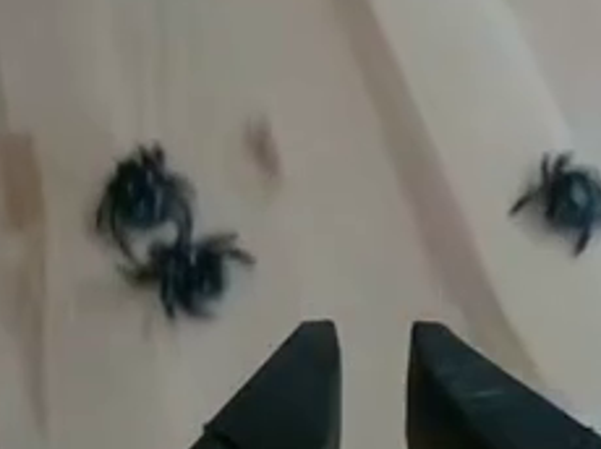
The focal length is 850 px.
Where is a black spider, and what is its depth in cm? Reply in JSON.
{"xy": [147, 191], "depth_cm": 22.7}
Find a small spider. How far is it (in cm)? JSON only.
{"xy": [584, 204], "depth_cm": 23.5}
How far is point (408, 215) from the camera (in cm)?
23.2
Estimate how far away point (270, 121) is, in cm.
24.4
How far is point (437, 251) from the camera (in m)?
0.227
